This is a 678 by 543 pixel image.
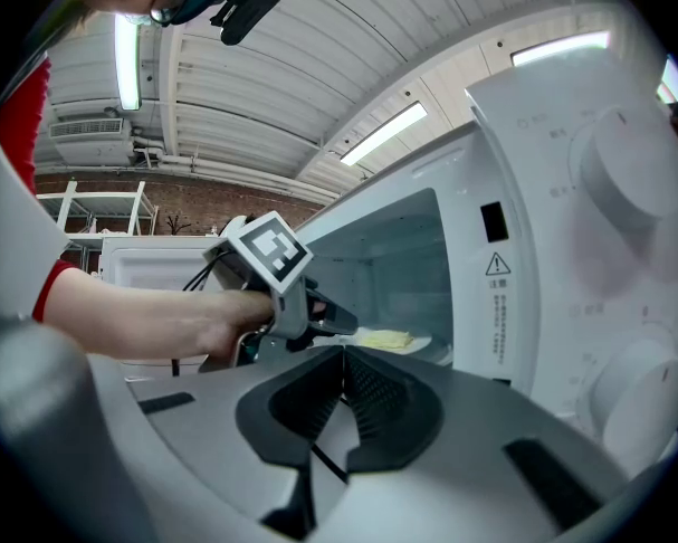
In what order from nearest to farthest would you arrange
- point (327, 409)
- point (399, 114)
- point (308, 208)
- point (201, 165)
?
point (327, 409) < point (399, 114) < point (201, 165) < point (308, 208)

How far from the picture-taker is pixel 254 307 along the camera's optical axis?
13.0cm

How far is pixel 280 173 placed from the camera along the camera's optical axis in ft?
7.08

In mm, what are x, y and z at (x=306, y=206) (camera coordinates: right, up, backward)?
(-505, 1008, -2478)

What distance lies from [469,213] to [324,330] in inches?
6.14

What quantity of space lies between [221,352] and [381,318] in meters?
0.34

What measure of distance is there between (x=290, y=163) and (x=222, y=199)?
990mm

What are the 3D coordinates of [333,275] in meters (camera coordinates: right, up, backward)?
(-0.011, -0.008, -0.328)

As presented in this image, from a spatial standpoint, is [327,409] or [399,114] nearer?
[327,409]

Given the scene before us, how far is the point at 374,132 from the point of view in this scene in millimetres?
1229

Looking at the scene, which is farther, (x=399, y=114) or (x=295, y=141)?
(x=295, y=141)

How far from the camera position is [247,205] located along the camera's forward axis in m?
1.90

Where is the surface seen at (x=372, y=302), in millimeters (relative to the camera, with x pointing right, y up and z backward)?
(78, -72, -385)

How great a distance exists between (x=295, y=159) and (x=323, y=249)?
224.7 cm

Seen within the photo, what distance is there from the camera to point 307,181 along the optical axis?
2402 mm

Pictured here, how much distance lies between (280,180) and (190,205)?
1127mm

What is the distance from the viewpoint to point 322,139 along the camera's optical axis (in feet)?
5.11

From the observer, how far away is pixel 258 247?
12.0 centimetres

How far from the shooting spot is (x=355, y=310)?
361mm

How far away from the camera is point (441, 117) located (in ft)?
4.02

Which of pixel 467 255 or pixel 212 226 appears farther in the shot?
pixel 212 226

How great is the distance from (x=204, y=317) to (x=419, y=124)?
2.29 metres

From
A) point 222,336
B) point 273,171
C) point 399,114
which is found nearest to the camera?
point 222,336
